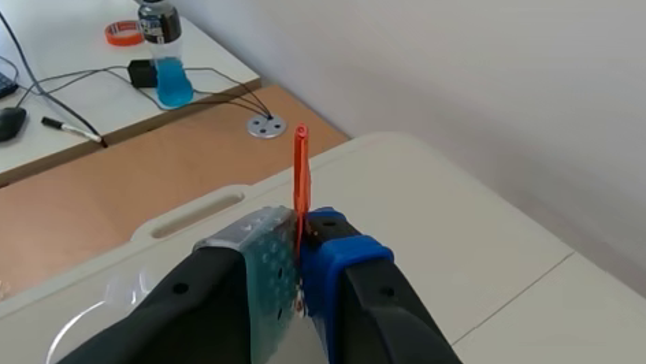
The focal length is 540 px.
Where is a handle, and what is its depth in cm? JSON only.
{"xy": [201, 208], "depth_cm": 56.9}
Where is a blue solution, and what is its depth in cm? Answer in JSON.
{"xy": [174, 88], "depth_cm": 103.8}
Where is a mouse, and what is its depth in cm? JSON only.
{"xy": [2, 126], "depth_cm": 94.8}
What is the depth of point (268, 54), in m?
1.105
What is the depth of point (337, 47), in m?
0.913
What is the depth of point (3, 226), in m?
0.821
